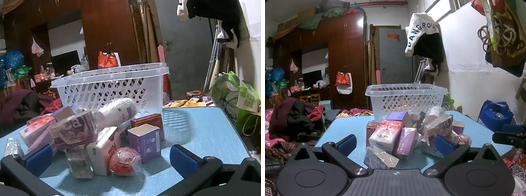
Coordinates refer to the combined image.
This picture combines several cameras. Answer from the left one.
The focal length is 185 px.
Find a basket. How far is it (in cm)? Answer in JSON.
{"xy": [114, 90], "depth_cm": 39.5}
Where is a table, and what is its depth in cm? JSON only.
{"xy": [200, 134], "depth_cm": 32.3}
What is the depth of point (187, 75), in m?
2.542
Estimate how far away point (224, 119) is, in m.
0.368
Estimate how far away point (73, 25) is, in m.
3.167
